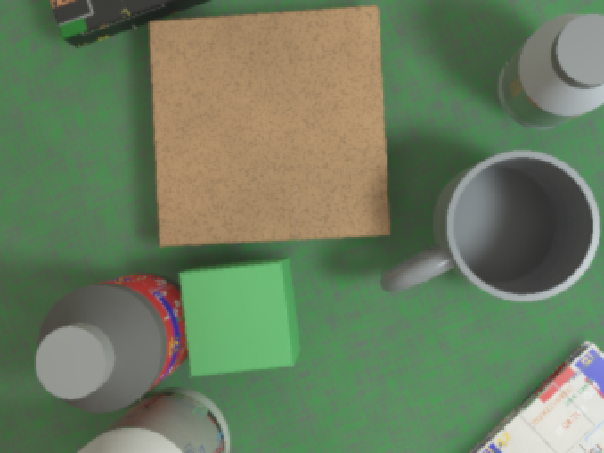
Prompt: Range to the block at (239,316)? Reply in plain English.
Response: Approximately 43.7 centimeters.

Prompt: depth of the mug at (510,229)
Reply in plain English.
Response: Approximately 47.5 centimeters.

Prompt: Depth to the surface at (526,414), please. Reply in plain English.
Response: It's 46.7 centimeters away.

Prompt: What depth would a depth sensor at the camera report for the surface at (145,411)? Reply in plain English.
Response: 43.2 centimeters or so.

